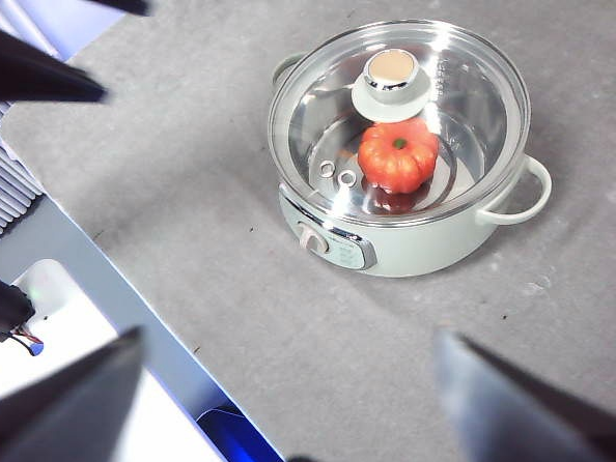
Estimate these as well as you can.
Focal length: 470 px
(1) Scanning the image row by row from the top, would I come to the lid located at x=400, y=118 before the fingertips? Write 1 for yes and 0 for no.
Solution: 1
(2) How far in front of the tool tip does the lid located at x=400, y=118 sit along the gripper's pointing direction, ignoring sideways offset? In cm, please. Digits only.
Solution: 30.9
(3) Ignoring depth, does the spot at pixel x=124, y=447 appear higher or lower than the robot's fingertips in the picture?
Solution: lower
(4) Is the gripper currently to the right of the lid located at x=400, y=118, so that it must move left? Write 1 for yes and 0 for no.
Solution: 0
